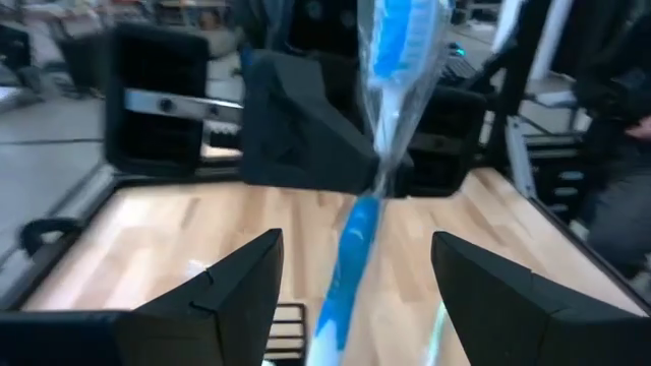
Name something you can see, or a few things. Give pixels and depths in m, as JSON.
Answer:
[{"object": "wrapped blue toothbrush", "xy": [350, 234], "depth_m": 0.102}]

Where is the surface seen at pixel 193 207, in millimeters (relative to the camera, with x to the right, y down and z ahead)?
(-234, 38, 571)

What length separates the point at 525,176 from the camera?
0.64 metres

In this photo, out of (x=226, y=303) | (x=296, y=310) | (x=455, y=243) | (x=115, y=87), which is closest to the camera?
(x=226, y=303)

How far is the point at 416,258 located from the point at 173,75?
43.0 cm

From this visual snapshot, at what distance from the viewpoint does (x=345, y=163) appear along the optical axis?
0.11m

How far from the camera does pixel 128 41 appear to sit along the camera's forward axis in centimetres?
12.5

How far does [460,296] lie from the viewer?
8.8cm

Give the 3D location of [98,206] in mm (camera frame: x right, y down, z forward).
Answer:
(-389, 35, 551)

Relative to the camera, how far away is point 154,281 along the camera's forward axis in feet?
1.41

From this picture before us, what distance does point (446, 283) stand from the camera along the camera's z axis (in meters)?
0.10

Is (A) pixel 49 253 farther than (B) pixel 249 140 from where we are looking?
Yes

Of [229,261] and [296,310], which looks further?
[296,310]

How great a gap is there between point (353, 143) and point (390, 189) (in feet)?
0.06

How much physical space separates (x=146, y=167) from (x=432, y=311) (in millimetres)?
374

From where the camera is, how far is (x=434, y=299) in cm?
42.5

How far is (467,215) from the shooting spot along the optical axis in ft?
1.90

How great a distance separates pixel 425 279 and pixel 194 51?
0.41 m
